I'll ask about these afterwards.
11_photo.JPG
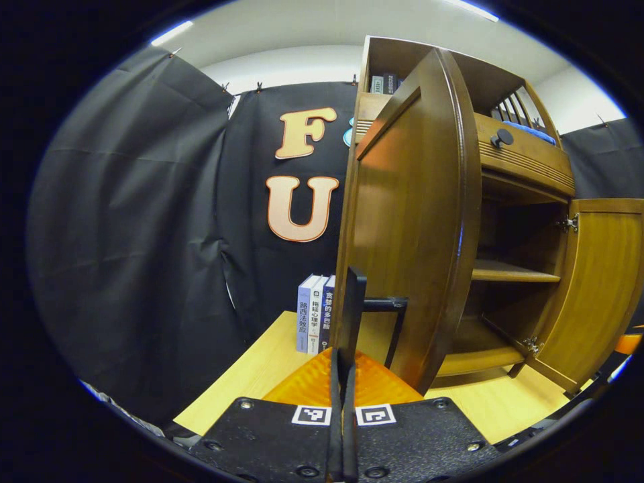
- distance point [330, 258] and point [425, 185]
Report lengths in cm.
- 80.2 cm
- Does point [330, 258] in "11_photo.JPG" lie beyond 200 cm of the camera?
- no
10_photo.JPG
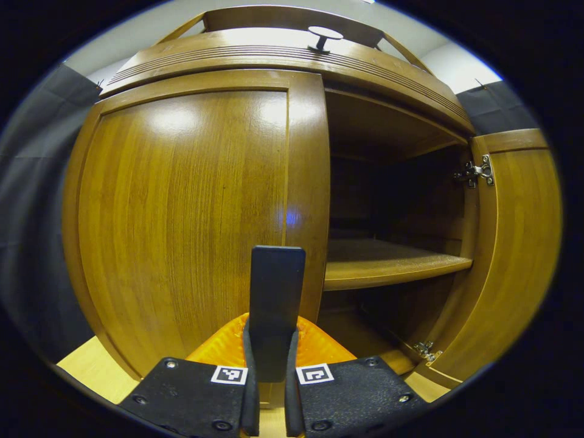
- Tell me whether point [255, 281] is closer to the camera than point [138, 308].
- yes
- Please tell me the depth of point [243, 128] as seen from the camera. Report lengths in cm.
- 14.7 cm
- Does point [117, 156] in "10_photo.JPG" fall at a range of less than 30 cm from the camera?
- yes
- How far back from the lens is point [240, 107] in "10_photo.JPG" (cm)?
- 14.7 cm
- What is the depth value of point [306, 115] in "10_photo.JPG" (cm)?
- 15.2 cm
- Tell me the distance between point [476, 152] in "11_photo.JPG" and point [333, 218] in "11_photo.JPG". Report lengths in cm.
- 80.8 cm
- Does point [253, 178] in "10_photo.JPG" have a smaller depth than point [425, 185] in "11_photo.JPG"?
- no
